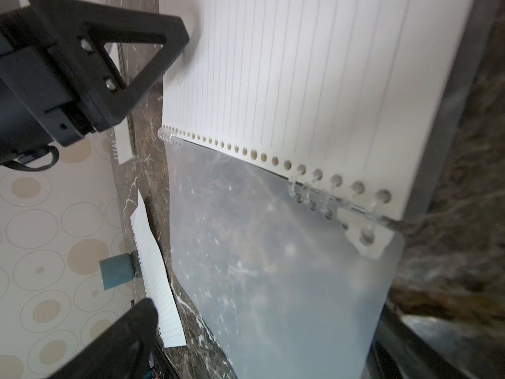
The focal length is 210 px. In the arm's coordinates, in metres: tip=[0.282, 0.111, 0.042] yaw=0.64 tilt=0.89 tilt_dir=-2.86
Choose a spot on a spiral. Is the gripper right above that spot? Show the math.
Spiral: at (331, 196)
Going straight down, the gripper lands at: (308, 276)
Gap right in the image ≈ 0.012 m
Gap up in the image ≈ 0.045 m
Image right, in the arm's axes = (cos(yaw), sin(yaw)) = (cos(0.64), sin(0.64)) = (0.802, 0.597)
Image up, in the arm's axes = (-sin(yaw), cos(yaw)) = (-0.597, 0.802)
Move = gap right × image right + gap up × image up = 0.012 × (0.802, 0.597) + 0.045 × (-0.597, 0.802) = (-0.017, 0.043) m
Target = tip + move = (0.282, 0.111) + (-0.017, 0.043) = (0.265, 0.154) m
Length of the move = √((-0.017)² + 0.043²) = 0.046 m
Lined up (within 0.02 m)? 0.046 ≥ 0.02, so no
